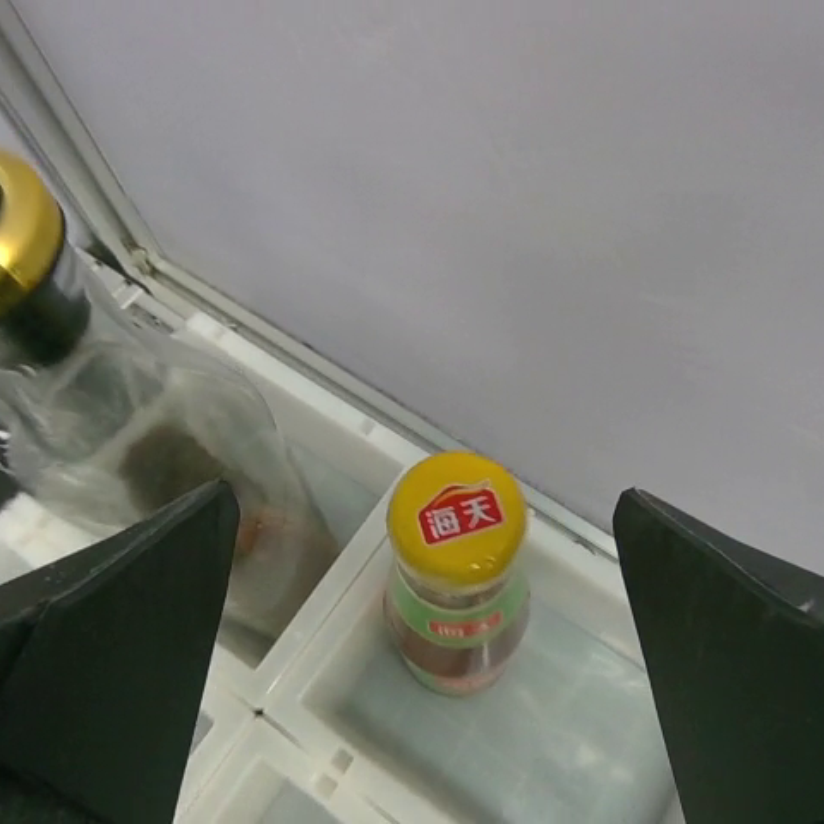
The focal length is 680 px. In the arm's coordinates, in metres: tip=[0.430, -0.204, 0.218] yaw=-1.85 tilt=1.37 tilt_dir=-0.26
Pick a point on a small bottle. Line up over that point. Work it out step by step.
Small bottle: at (457, 519)
Where the gripper would land: (422, 519)
Error right in the picture: about 0.008 m
Error up in the picture: about 0.000 m
Picture right, in the arm's axes = (cos(yaw), sin(yaw)) = (cos(-1.85), sin(-1.85)) = (-0.276, -0.961)
Picture up, in the arm's axes = (-sin(yaw), cos(yaw)) = (0.961, -0.276)
Move = error right * picture right + error up * picture up = 0.008 * (-0.276, -0.961) + 0.000 * (0.961, -0.276) = (-0.002, -0.008) m
Target = tip + move = (0.430, -0.204) + (-0.002, -0.008) = (0.428, -0.212) m
Length of the move = sqrt((-0.002)^2 + (-0.008)^2) = 0.008 m
Lined up already (within 0.02 m)? 0.008 < 0.02, so yes
